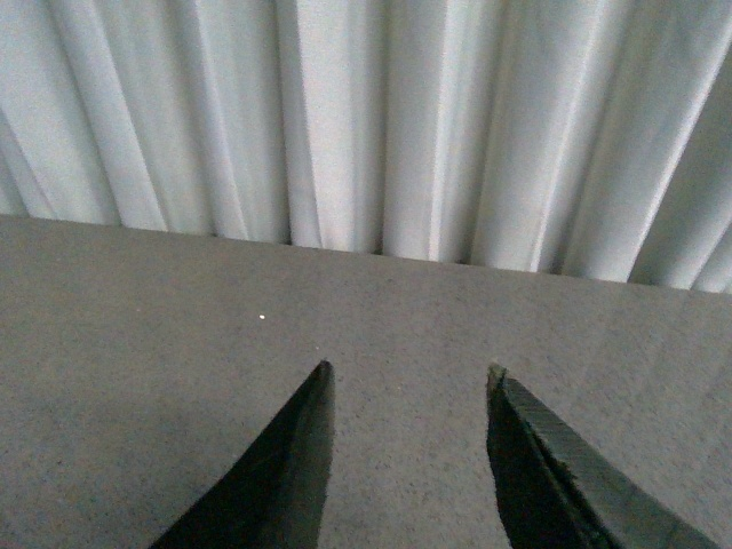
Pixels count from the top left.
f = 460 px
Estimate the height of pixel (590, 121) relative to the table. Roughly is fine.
8 in
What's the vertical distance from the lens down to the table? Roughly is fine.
13 in
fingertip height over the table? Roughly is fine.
10 in
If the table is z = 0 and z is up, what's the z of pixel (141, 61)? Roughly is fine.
10 in
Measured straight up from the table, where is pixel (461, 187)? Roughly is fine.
5 in
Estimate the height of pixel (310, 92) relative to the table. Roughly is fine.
9 in
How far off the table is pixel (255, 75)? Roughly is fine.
10 in
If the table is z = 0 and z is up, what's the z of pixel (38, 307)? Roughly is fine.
0 in
